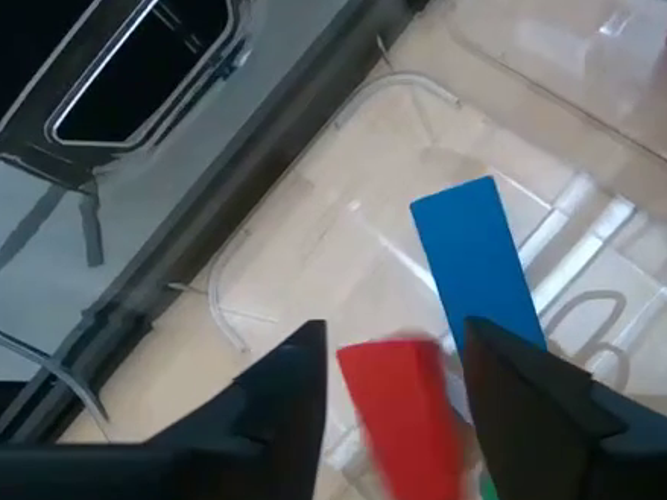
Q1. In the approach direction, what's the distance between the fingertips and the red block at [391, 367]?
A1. About 5.0 cm, forward only.

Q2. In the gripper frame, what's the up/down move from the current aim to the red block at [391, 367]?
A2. Target offset 3.5 cm down.

